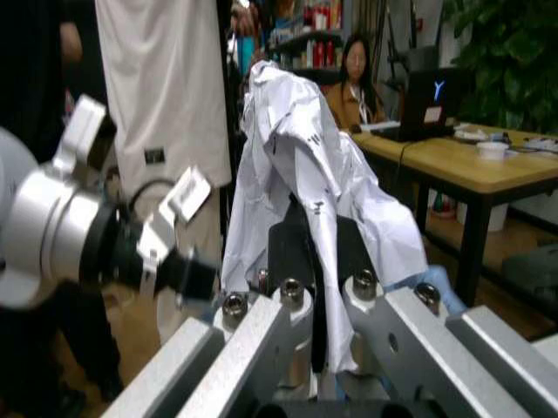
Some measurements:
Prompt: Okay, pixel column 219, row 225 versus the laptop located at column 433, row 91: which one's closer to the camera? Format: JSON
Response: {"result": "pixel column 219, row 225"}

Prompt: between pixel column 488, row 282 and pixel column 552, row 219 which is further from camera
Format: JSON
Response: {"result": "pixel column 552, row 219"}

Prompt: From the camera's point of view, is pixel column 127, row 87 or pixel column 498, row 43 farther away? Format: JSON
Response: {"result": "pixel column 498, row 43"}

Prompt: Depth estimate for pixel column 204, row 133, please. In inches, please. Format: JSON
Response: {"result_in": 30.0}

